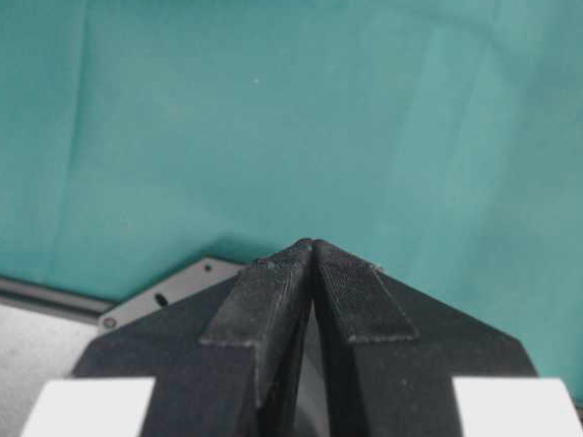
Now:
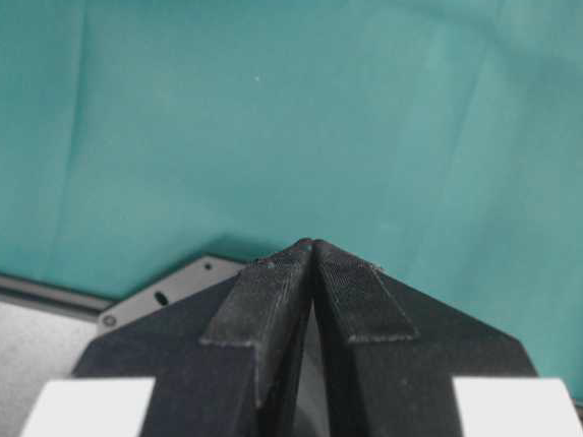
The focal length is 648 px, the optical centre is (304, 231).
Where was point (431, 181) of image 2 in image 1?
[430, 182]
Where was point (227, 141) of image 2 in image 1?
[227, 143]
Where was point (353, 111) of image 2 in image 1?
[352, 112]
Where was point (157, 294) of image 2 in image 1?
[157, 295]
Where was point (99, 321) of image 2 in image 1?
[99, 323]
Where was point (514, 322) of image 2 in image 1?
[513, 323]
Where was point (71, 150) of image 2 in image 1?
[72, 152]
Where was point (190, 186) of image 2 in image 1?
[190, 188]
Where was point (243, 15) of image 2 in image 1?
[243, 18]
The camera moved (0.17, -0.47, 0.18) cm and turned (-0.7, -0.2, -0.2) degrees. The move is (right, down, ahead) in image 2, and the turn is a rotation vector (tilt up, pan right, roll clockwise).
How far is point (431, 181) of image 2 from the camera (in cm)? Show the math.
Same point in image 1: (430, 182)
Lens distortion: small
Corrected for the turn = (430, 182) rotated by (0.7, 0.2, 0.2) degrees = (433, 174)
Parallax in y = 174 − 181 = -7 px, too small to triangulate
Depth by eye ≈ 44.2 cm
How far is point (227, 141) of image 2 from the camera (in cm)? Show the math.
Same point in image 1: (227, 143)
Lens distortion: small
Corrected for the turn = (227, 143) rotated by (0.7, 0.2, 0.2) degrees = (229, 135)
Parallax in y = 135 − 141 = -6 px, too small to triangulate
Depth by eye ≈ 42.9 cm
